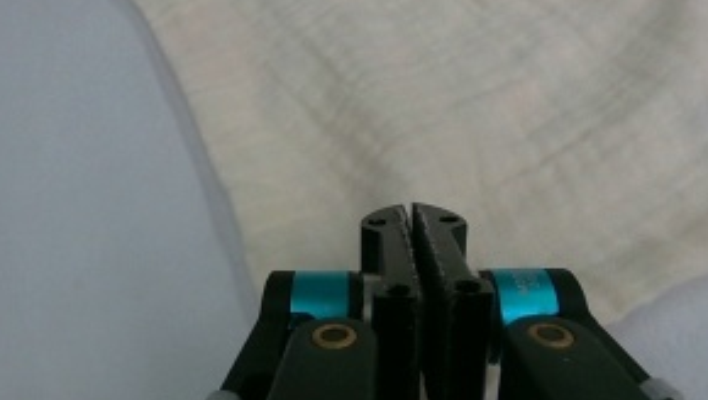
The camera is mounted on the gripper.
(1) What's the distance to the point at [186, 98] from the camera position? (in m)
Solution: Approx. 0.150m
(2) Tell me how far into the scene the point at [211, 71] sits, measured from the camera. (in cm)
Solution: Approx. 15.4cm
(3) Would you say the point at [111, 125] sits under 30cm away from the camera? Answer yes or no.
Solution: Yes
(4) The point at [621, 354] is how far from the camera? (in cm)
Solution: Approx. 7.2cm
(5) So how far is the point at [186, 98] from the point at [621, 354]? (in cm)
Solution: Approx. 12.5cm
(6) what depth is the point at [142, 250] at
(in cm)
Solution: Approx. 12.7cm
